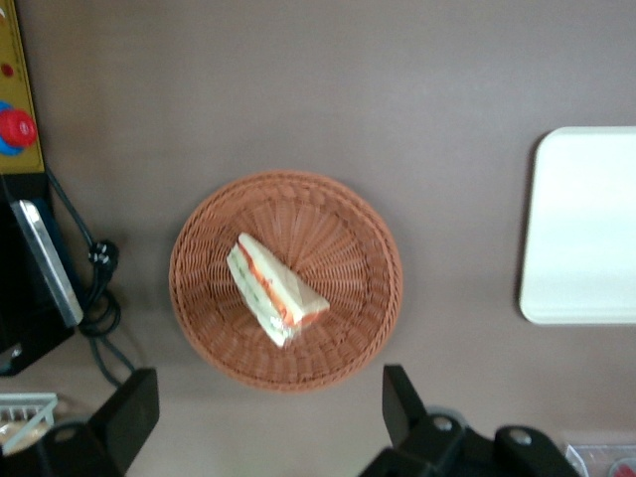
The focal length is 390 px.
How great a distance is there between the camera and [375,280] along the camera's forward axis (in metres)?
0.512

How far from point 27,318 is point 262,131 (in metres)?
0.361

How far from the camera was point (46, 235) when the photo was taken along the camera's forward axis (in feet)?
1.434

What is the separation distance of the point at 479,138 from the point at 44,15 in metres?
0.558

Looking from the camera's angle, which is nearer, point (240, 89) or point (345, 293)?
point (240, 89)

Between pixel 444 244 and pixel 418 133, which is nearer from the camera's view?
pixel 418 133

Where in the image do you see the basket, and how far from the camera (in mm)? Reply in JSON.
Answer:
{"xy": [205, 328], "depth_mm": 517}

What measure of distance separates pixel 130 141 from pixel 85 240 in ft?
0.490

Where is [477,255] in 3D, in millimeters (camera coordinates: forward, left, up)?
(529, -215, -17)

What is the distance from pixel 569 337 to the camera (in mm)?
553

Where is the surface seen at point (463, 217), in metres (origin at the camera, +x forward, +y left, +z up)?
(0.517, -0.191, 0.036)

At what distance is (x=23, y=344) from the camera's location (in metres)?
0.450

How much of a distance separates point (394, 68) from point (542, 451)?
1.540ft

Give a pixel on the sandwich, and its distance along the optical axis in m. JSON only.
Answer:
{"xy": [273, 289], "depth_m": 0.438}

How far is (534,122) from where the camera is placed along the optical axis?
0.488 m

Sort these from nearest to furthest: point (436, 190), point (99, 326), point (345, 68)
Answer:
point (345, 68), point (436, 190), point (99, 326)

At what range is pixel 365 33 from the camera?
468mm

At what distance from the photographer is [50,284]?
447 millimetres

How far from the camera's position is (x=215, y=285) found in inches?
20.79
